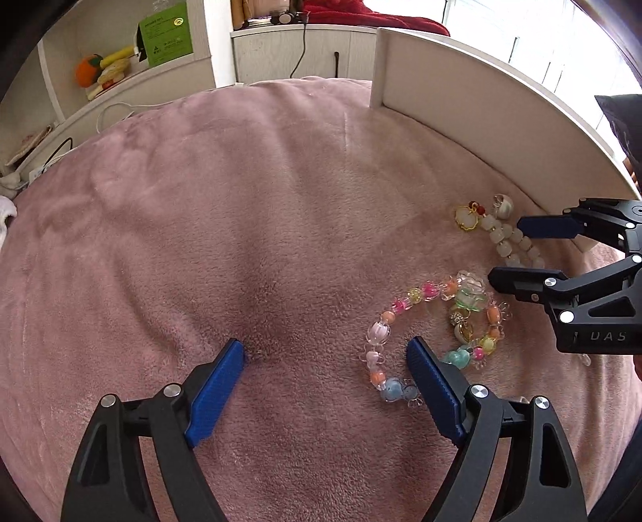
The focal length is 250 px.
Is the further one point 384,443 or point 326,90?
point 326,90

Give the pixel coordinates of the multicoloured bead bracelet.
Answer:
(433, 329)

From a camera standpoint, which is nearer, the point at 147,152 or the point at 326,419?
the point at 326,419

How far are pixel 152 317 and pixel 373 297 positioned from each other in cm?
11.9

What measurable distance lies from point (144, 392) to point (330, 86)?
1.159 feet

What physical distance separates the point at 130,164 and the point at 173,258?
0.16 m

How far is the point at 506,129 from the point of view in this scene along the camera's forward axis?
0.14 metres

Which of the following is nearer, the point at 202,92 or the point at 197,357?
the point at 197,357

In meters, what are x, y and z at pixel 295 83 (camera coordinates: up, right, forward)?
(0.256, -0.037, 0.251)

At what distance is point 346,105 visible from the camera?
218mm

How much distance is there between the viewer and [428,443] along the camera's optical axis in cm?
8.7

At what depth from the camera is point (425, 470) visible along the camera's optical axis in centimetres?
8.0

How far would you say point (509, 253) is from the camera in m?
0.13

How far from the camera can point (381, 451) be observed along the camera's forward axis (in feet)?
0.28

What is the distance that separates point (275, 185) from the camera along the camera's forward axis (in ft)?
0.51

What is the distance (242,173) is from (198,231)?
0.187 feet

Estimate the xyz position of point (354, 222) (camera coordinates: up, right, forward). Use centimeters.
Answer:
(3.2, 1.8, 14.1)

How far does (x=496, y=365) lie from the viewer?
103 mm
